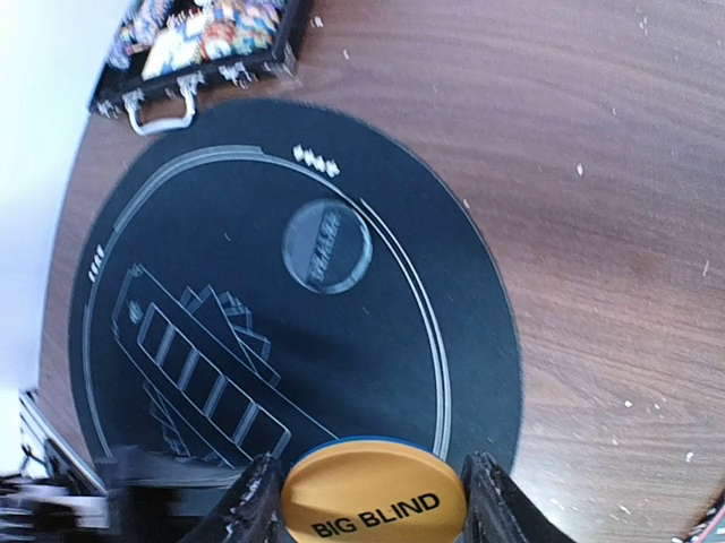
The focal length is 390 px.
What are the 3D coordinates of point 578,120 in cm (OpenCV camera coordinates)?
(14.1, -9.9, 21.9)

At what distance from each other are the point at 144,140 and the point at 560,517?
0.503 metres

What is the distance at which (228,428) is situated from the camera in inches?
10.94

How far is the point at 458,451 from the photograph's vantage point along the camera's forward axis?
22.1 centimetres

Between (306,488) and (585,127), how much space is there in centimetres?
25.6

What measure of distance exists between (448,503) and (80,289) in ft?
1.506

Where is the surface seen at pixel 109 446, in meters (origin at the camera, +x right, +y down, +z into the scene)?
(-0.288, 0.199, 0.331)

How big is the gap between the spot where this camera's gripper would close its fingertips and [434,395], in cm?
14.6

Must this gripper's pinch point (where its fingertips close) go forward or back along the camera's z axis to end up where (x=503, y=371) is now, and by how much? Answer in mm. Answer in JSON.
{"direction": "forward", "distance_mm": 126}

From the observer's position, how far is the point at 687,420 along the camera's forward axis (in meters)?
0.175

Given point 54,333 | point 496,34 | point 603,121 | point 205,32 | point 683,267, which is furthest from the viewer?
point 54,333

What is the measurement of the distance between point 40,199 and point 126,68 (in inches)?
9.80

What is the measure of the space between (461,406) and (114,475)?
20.9 cm

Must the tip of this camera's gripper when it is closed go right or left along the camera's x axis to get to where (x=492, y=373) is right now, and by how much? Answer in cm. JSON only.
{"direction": "right", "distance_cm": 7.4}

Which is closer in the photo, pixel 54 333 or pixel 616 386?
pixel 616 386

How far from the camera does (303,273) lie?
26.8 cm

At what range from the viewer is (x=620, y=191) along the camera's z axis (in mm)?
206

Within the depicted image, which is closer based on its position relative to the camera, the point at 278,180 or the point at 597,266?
the point at 597,266

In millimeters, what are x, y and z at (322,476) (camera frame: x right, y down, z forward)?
(-11, 51, 84)

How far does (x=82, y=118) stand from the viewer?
0.461 m

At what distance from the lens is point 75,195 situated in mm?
399

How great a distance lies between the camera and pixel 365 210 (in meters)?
0.259

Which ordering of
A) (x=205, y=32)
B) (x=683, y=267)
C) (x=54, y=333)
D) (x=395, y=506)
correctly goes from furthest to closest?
(x=54, y=333)
(x=205, y=32)
(x=683, y=267)
(x=395, y=506)

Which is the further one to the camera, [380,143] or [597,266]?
[380,143]

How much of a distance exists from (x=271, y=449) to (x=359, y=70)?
301mm

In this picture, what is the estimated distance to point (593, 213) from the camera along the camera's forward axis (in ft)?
0.695

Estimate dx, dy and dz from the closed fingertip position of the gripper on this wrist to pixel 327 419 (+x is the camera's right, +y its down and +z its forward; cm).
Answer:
(-2.9, 5.0, 15.9)
